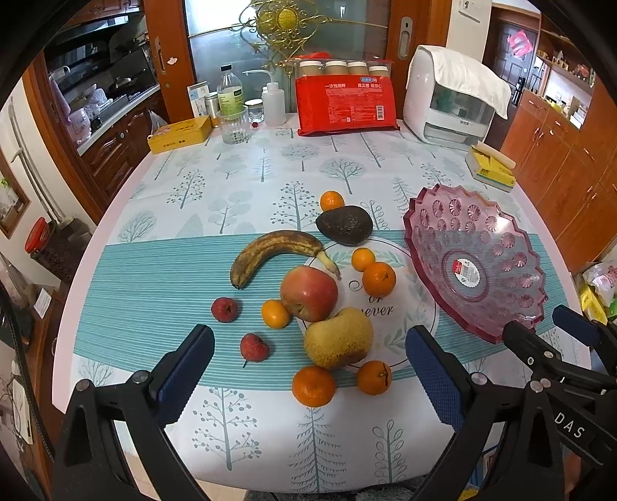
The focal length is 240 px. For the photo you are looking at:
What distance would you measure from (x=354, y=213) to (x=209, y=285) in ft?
0.740

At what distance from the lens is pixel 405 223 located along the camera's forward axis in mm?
288

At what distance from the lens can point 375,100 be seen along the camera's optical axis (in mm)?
498

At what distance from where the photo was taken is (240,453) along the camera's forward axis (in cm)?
19.4

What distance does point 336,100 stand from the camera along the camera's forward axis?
47.7 centimetres

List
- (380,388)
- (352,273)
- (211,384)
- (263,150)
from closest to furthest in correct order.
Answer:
1. (380,388)
2. (211,384)
3. (352,273)
4. (263,150)

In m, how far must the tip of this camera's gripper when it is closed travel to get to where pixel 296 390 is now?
0.128

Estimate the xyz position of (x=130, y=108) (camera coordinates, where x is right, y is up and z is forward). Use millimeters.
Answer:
(-1222, 1063, 1032)

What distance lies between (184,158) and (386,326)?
58.3 cm

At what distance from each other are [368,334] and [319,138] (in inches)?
19.45

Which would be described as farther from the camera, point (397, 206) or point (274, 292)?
point (397, 206)

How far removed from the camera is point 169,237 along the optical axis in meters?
0.362

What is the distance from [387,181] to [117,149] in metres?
1.609

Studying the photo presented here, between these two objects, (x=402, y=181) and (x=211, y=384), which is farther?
(x=402, y=181)

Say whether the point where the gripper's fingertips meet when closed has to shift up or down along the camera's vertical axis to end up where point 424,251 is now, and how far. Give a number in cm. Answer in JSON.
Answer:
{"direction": "up", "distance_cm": 4.9}

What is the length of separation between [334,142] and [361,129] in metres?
0.121

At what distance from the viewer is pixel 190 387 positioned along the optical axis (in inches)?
3.13

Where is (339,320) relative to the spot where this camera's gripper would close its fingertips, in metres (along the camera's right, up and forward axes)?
(0.032, -0.022, 0.091)

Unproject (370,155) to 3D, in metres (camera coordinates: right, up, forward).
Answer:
(0.146, 0.244, 0.494)

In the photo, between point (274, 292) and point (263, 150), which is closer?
point (274, 292)

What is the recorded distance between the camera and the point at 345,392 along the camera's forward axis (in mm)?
238

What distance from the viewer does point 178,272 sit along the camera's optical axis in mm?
325

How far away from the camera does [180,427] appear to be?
0.668 ft

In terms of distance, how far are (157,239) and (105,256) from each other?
5.38 inches

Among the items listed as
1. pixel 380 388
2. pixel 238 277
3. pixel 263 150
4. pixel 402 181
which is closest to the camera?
pixel 380 388

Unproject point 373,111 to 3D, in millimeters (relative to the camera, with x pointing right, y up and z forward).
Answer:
(175, 394, 514)

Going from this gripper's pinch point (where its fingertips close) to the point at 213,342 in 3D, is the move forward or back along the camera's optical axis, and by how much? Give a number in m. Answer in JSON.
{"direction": "back", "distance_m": 0.023}
